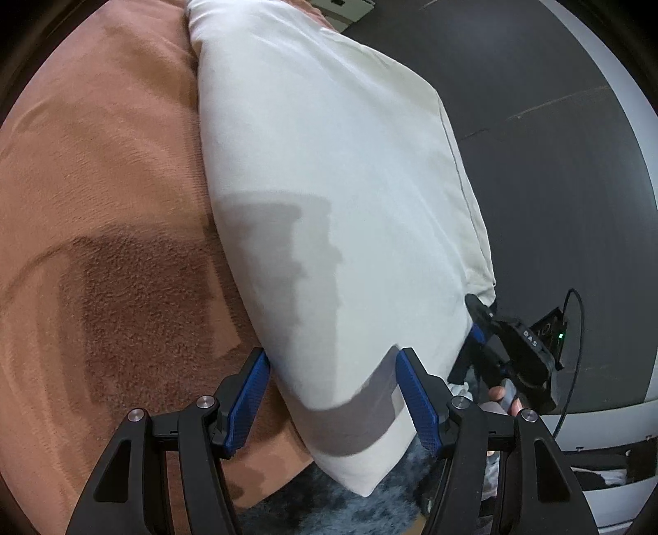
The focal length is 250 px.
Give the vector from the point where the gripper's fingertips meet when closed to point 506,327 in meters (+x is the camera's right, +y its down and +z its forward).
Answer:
(0.176, 0.005, 0.077)

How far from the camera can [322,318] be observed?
113 mm

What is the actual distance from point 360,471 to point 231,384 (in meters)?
0.098

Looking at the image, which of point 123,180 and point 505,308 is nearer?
point 123,180

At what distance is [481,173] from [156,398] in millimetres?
1157

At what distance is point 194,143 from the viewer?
112 mm

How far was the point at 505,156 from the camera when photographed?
73.6 cm

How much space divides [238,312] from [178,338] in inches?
1.34

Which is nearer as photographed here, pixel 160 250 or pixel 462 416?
pixel 462 416

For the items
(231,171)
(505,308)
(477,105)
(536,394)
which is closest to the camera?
(231,171)

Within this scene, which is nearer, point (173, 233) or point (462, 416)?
point (462, 416)

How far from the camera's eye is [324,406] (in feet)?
0.370

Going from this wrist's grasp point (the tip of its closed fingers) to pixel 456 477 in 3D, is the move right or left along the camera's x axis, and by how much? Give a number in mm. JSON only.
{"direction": "right", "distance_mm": 33}

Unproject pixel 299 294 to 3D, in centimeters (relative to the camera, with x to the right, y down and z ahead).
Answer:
(-1.3, 0.3, 10.8)

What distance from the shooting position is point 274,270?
0.104m

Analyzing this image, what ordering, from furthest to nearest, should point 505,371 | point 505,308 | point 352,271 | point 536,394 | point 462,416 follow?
point 505,308, point 505,371, point 536,394, point 352,271, point 462,416

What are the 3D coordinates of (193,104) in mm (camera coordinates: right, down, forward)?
(-85, -114, 111)

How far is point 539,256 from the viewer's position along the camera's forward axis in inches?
30.45

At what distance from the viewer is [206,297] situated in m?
0.114

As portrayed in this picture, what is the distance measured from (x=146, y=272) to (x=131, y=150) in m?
0.068

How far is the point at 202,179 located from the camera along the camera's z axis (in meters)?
0.116

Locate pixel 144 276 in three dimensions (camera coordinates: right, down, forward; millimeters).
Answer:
(-85, -5, 94)

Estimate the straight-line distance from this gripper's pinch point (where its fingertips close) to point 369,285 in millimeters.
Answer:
42

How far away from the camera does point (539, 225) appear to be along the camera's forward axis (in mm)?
735

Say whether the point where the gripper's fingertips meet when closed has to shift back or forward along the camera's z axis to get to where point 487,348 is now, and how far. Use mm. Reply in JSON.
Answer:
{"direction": "forward", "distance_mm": 106}

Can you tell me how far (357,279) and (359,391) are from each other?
57 millimetres

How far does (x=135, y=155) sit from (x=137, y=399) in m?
0.119
